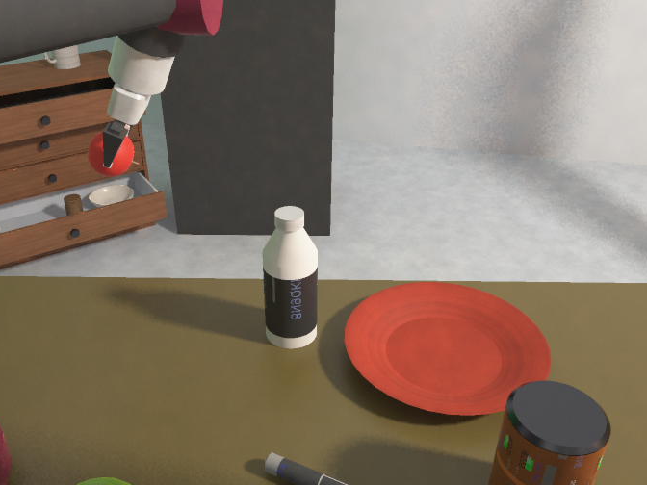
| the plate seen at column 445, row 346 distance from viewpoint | 0.71 m |
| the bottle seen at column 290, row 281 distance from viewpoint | 0.66 m |
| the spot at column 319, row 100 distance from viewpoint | 2.04 m |
